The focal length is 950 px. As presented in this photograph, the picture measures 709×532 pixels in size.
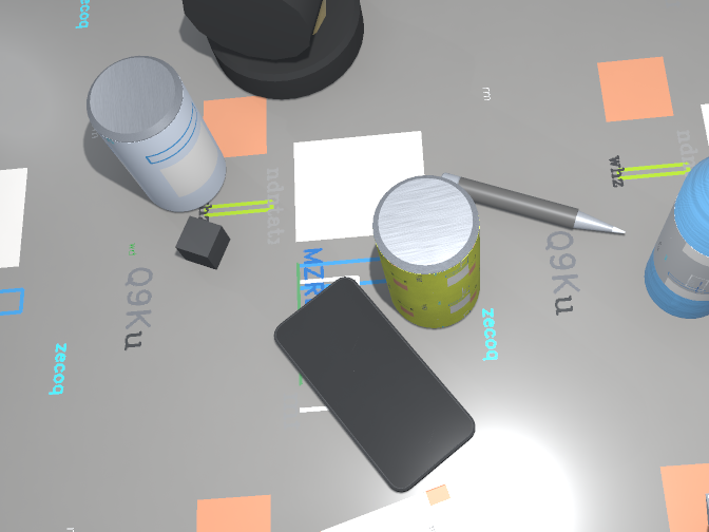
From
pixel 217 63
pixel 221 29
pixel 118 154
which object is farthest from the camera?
pixel 217 63

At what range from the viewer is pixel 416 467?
0.640 m

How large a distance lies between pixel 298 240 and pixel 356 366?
11.2cm

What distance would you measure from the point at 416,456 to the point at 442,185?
0.618ft

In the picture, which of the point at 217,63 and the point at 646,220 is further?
the point at 217,63

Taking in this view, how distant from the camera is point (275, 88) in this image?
2.440ft

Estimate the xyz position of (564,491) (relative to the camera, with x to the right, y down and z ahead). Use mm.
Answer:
(141, 151, 630)

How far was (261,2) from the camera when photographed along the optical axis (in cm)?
65.5

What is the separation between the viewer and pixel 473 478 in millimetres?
552

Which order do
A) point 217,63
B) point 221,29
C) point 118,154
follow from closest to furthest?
1. point 118,154
2. point 221,29
3. point 217,63

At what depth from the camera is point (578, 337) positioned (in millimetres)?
665

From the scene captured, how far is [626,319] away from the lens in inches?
26.19

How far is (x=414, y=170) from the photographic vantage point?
727 mm

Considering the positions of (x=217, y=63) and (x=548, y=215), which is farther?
(x=217, y=63)

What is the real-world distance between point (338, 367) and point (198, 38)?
1.023 feet

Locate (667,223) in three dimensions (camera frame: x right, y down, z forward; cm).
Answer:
(19.7, -2.7, 59.1)

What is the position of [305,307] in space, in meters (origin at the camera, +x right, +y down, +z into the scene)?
(-0.036, 0.030, 0.690)

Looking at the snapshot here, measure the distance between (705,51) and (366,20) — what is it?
0.271 metres

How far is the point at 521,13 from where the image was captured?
765 millimetres

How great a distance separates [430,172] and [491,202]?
5.6cm

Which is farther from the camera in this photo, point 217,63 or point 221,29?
point 217,63

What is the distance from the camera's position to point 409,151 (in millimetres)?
734

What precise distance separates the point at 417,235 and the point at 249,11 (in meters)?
0.216
